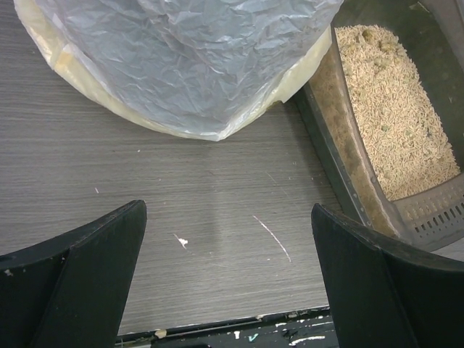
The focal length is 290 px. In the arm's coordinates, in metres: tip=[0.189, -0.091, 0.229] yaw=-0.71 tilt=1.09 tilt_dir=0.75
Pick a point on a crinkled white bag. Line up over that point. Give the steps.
Crinkled white bag: at (185, 68)
Going straight down, the gripper lands at: (192, 222)
Offset right in the image ≈ -0.024 m
Offset up in the image ≈ 0.097 m
Image right, in the arm's axes = (cos(yaw), sin(yaw)) = (cos(-0.71), sin(-0.71)) = (0.758, -0.652)
Image up, in the arm's axes = (-sin(yaw), cos(yaw)) = (0.652, 0.758)
Move = offset right * image right + offset up * image up = -0.024 * (0.758, -0.652) + 0.097 * (0.652, 0.758) = (0.045, 0.089) m
Target = tip + move = (0.189, -0.091) + (0.045, 0.089) = (0.234, -0.002) m
Length of the move = sqrt(0.045^2 + 0.089^2) = 0.100 m
Lined up before the move (within 0.02 m)? 0.100 >= 0.02, so no
